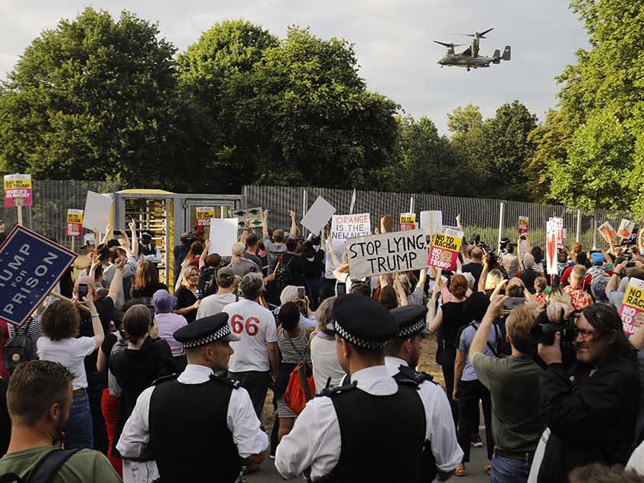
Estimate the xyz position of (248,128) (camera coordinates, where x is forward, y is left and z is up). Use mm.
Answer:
(44835, 4210, 6517)

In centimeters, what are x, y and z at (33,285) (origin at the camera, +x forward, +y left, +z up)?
(647, 237, -37)

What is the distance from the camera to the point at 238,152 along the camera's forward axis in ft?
152

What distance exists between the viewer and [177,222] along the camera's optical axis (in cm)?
2281

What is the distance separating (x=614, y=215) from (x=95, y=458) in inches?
1182

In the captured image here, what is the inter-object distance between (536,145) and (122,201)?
155 feet

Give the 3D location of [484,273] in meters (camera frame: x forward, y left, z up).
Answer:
(9.89, -2.12, -0.41)

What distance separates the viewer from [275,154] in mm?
45093

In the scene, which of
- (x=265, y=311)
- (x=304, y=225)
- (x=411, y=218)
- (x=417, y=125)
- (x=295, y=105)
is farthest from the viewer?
(x=417, y=125)

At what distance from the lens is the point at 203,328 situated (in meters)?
4.42

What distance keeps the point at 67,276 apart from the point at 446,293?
4.93 meters

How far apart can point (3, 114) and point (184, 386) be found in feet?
137

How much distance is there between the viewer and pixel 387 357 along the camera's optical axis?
4.43m

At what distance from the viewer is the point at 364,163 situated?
44.5m

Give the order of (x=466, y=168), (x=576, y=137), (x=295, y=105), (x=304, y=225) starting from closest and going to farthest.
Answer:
(x=304, y=225), (x=576, y=137), (x=295, y=105), (x=466, y=168)

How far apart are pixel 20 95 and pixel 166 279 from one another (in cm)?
2680

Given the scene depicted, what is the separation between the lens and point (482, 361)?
4.94 meters

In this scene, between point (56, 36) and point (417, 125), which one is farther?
point (417, 125)

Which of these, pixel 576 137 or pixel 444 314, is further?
pixel 576 137

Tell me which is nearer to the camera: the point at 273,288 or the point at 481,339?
the point at 481,339

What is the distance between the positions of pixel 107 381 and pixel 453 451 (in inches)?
169

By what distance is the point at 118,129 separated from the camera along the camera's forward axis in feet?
133

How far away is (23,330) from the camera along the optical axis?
282 inches
